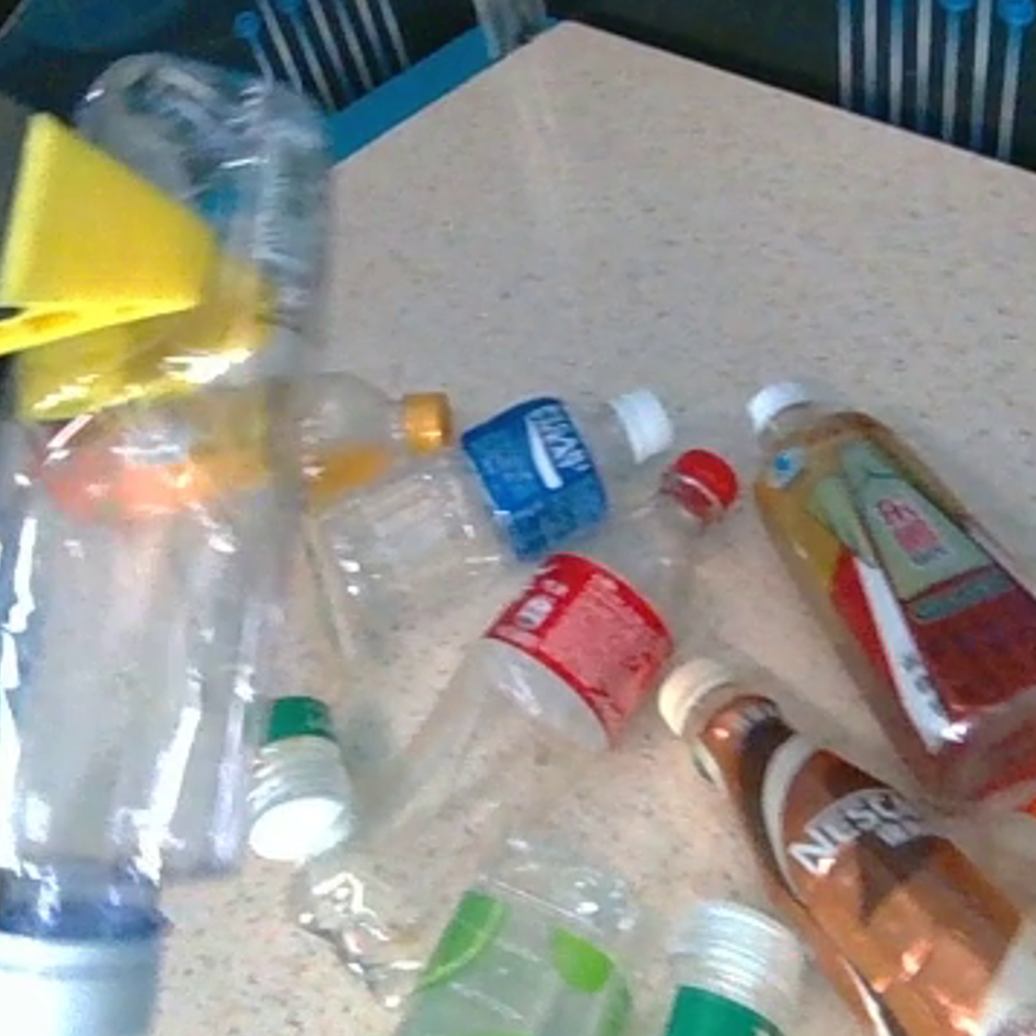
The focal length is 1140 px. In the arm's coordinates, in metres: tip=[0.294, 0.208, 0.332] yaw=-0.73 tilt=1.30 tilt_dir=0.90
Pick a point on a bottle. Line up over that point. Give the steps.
Bottle: at (988, 692)
Where the gripper would land: below the picture
Gap right in the picture ≈ 0.099 m
Gap up in the picture ≈ 0.153 m
Picture right, in the arm's axes = (cos(yaw), sin(yaw)) = (cos(-0.73), sin(-0.73)) = (0.745, -0.667)
Picture up, in the arm's axes = (-sin(yaw), cos(yaw)) = (0.667, 0.745)
Move = gap right * picture right + gap up * picture up = 0.099 * (0.745, -0.667) + 0.153 * (0.667, 0.745) = (0.176, 0.048) m
Goal = tip + move = (0.294, 0.208) + (0.176, 0.048) = (0.470, 0.256) m
Length of the move = sqrt(0.176^2 + 0.048^2) = 0.182 m
Lined up before the move (within 0.02 m)? 0.182 >= 0.02, so no
